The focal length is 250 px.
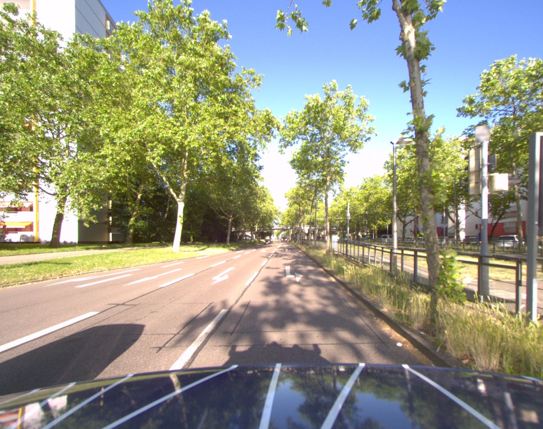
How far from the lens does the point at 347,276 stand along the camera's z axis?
7.60 m

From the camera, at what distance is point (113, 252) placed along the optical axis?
2042cm

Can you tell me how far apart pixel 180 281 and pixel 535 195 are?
1056cm

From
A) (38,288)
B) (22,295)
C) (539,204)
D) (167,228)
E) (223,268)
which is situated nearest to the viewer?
(539,204)

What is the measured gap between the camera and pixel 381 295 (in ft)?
19.4

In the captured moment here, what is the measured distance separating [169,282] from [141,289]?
4.13 feet

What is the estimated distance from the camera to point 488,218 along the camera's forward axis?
210 inches

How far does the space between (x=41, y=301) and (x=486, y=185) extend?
1213 centimetres

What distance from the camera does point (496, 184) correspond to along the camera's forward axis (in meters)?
5.35

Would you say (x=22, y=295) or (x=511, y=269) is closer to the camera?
(x=511, y=269)

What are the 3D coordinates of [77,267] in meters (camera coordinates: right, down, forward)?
(-9.83, 2.73, 12.55)

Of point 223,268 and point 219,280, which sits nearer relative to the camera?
point 219,280

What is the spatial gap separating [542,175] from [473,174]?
9.28 feet

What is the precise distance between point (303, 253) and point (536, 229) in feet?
67.4

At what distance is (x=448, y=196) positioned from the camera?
4.23 metres

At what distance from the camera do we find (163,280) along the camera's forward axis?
10515mm

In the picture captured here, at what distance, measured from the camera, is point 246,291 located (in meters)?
7.81

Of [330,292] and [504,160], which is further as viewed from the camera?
[504,160]

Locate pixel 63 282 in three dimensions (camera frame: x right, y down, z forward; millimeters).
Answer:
(-8814, 2884, 10439)

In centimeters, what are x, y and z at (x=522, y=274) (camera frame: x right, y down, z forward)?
(353, 85, 330)

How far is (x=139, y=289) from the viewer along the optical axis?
862 cm

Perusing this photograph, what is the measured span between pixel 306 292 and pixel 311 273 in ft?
12.6

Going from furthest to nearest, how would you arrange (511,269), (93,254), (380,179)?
(380,179) > (93,254) > (511,269)
